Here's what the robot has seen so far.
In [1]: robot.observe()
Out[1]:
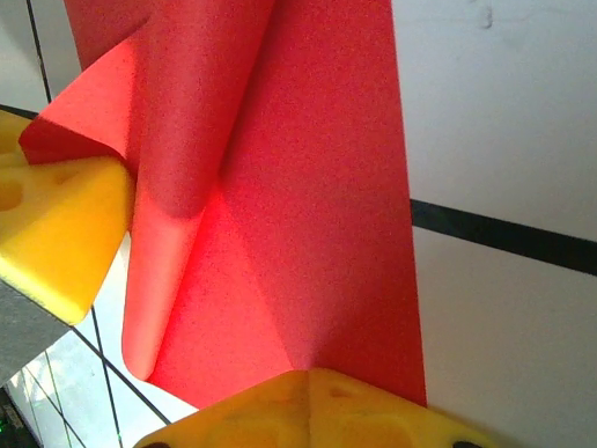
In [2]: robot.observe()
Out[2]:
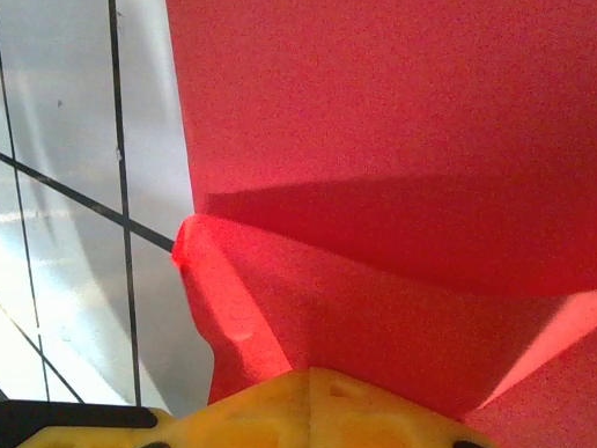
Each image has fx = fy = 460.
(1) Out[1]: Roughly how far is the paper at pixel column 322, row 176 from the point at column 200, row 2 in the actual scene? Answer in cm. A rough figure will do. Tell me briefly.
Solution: ~3 centimetres
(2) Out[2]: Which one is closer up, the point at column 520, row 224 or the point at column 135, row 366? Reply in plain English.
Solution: The point at column 520, row 224, by the look of it.
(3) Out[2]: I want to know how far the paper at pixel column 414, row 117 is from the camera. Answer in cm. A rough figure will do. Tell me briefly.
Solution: Estimated at 7 centimetres.
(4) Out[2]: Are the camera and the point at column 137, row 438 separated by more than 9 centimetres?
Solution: Yes.
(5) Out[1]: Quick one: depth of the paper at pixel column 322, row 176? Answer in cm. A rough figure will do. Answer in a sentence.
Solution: The paper at pixel column 322, row 176 sits about 8 centimetres away.
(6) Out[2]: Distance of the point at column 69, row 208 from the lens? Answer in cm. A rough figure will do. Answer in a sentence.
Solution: Its depth is about 17 centimetres.
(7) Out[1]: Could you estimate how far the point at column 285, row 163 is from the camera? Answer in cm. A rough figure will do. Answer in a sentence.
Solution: That's 8 centimetres.
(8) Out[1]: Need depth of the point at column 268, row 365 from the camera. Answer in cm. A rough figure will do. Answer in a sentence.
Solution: Its depth is about 10 centimetres.
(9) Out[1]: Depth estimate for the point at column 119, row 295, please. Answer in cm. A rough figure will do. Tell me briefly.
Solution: Roughly 16 centimetres from the viewpoint.
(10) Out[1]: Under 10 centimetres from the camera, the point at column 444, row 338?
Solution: Yes.
